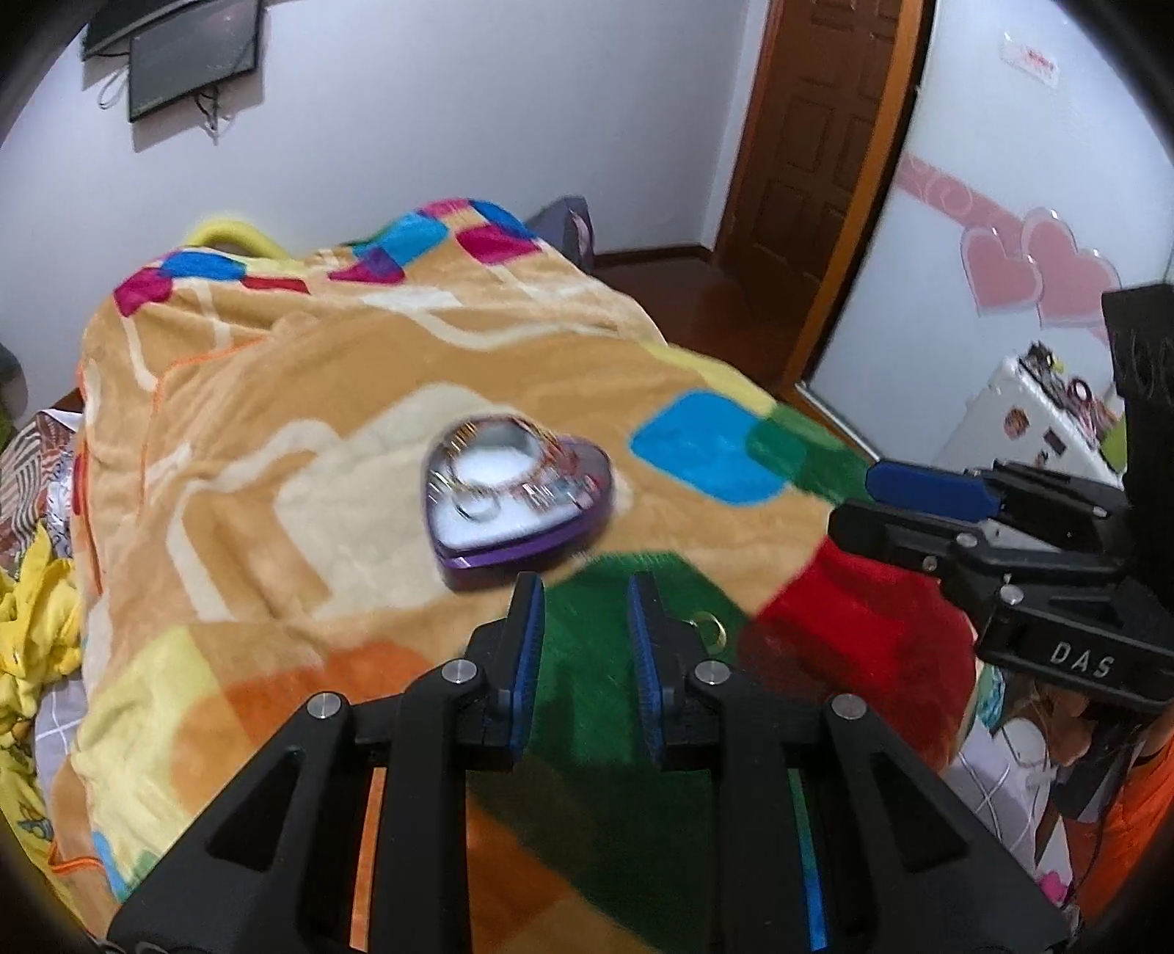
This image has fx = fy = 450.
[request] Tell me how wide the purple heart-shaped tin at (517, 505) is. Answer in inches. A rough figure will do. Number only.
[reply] 4
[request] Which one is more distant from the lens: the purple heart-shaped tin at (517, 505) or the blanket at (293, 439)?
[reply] blanket
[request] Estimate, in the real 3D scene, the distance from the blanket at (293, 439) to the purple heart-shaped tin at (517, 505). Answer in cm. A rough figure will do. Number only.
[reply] 17
